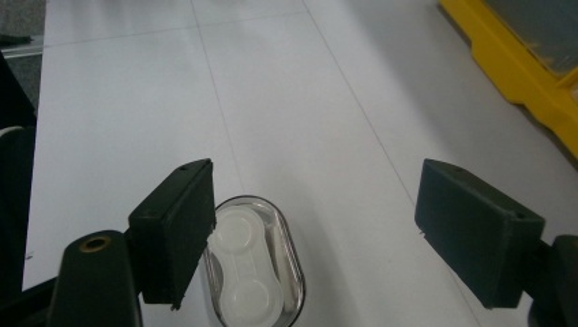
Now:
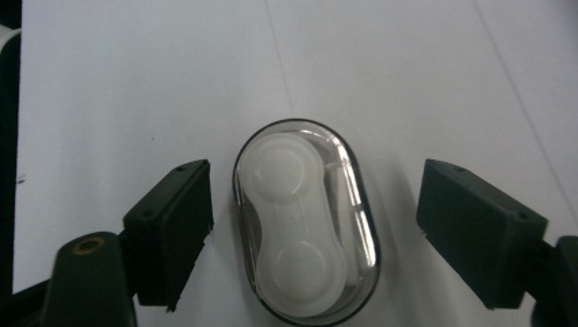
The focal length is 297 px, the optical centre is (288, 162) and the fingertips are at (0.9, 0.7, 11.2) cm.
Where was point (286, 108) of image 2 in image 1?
[239, 188]
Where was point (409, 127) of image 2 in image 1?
[323, 196]
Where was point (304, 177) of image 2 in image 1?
[252, 234]
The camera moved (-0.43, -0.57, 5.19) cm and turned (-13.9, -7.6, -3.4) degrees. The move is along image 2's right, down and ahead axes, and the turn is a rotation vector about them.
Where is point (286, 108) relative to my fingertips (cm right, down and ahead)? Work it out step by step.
Same point in image 1: (239, 188)
Lens distortion: small
Without the rotation = (239, 188) rotated by (13.9, 7.6, 3.4) degrees = (279, 114)
Parallax in x = 279 - 286 = -7 px, too small to triangulate
Depth by eye: about 12.2 cm
Right of the camera = (x - centre x) * depth / focal length = (286 - 288) * 12.2 / 297 = -0.1 cm
Down from the camera = (y - centre y) * depth / focal length = (108 - 162) * 12.2 / 297 = -2.2 cm
Offset = (right, down, depth) - fingertips = (-0.1, -2.2, 12.2) - (0.9, 0.7, 11.2) = (-1.0, -2.9, 1.0) cm
Would closing now pinch that exact spot? no
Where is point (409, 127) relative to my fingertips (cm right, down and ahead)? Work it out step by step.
Same point in image 1: (323, 196)
Lens distortion: small
Without the rotation = (323, 196) rotated by (13.9, 7.6, 3.4) degrees = (364, 127)
Parallax in x = 364 - 409 = -45 px
Pixels from centre = 364 - 288 = 76 px
Depth = (focal length * move right - pixels from centre * move ahead) / parallax = (297 * (-0.43) - 76 * 5.19) / (-45) = (-127.71 - 394.44) / (-45) = -522.15 / (-45) = 11.6 cm
Right of the camera = (x - centre x) * depth / focal length = (409 - 288) * 11.6 / 297 = 4.7 cm
Down from the camera = (y - centre y) * depth / focal length = (127 - 162) * 11.6 / 297 = -1.4 cm
Offset = (right, down, depth) - fingertips = (4.7, -1.4, 11.6) - (0.9, 0.7, 11.2) = (3.8, -2.1, 0.4) cm
Would closing now pinch that exact spot? no
